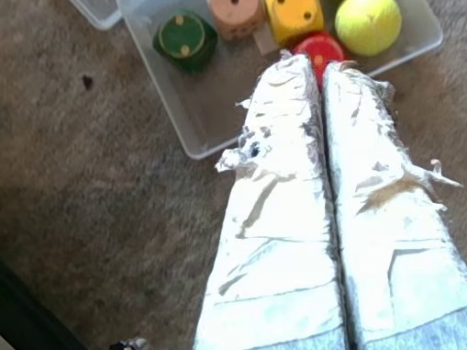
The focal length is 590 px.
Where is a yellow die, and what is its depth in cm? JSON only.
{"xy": [290, 2], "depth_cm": 58.7}
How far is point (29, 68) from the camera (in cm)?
63.6
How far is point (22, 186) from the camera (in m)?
0.621
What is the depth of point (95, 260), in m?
0.611
